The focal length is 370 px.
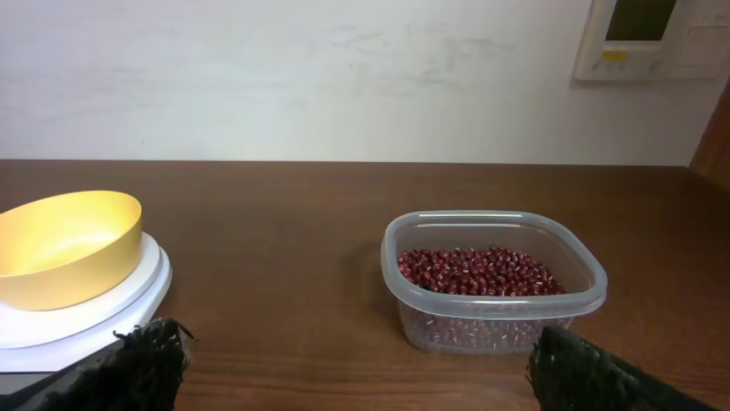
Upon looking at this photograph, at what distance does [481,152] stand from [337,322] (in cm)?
42.2

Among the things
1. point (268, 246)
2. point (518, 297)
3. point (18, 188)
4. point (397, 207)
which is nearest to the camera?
point (518, 297)

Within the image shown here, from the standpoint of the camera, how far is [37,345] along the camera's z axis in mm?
261

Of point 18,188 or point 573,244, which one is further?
point 18,188

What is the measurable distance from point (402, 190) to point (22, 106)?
61.1cm

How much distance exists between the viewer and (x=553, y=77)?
560 millimetres

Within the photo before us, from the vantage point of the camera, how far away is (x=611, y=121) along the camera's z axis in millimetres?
595

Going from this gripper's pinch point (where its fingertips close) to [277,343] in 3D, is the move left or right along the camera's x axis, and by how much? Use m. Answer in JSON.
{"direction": "left", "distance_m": 0.068}

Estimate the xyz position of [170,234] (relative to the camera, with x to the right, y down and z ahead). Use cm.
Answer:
(-22.5, 3.5, 43.3)

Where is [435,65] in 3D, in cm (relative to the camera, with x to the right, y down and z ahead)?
(11.0, -20.8, 55.3)

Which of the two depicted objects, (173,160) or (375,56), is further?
(173,160)

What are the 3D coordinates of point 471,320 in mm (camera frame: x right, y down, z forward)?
(78, 82, 261)

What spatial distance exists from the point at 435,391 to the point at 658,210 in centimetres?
43.7

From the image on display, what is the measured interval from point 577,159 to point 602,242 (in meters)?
0.250

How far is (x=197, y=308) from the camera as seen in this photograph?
0.332 meters

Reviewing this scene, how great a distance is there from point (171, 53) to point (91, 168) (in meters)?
0.231

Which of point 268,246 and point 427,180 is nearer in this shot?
point 268,246

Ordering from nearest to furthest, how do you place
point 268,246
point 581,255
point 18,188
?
point 581,255 → point 268,246 → point 18,188

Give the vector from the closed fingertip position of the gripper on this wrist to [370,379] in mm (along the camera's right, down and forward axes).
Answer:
(6, 94, 178)

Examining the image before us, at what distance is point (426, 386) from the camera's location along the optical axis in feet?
0.881

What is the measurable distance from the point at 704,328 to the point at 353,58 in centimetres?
50.4

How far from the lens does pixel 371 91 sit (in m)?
0.573

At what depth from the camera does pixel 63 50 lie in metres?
0.540

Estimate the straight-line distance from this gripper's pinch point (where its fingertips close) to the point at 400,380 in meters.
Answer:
0.203

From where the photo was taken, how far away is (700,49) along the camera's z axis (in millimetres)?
531

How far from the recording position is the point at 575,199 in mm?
523

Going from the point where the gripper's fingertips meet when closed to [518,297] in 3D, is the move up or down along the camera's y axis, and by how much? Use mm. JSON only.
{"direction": "down", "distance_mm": 26}
